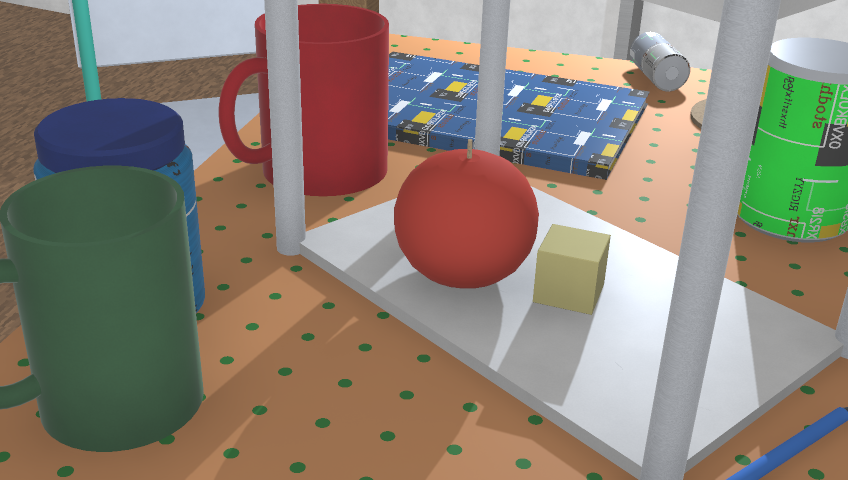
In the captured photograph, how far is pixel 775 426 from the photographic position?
46.6 centimetres

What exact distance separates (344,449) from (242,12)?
164.9 centimetres

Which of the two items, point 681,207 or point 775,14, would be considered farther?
point 681,207

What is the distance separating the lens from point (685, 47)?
304.2 cm

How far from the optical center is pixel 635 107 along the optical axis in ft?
2.567

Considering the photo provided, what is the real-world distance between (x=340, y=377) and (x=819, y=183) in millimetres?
314

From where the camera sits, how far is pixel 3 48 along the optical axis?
11.978 feet

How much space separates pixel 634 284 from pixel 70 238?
0.977 ft

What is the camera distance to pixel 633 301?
0.543 metres

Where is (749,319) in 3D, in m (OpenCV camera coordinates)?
(0.173, 0.042, 0.531)

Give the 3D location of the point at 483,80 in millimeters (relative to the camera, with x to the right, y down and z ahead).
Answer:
(39, -104, 654)

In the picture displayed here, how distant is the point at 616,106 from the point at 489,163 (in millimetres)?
292

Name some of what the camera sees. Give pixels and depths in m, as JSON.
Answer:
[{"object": "mug", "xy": [327, 99], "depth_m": 0.626}, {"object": "battery", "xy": [660, 61], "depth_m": 0.833}]

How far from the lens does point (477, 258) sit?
51.2 cm

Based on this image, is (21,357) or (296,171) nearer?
(21,357)

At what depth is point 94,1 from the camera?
1862 mm

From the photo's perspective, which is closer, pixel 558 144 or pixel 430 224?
pixel 430 224

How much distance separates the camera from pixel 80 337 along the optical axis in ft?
1.339
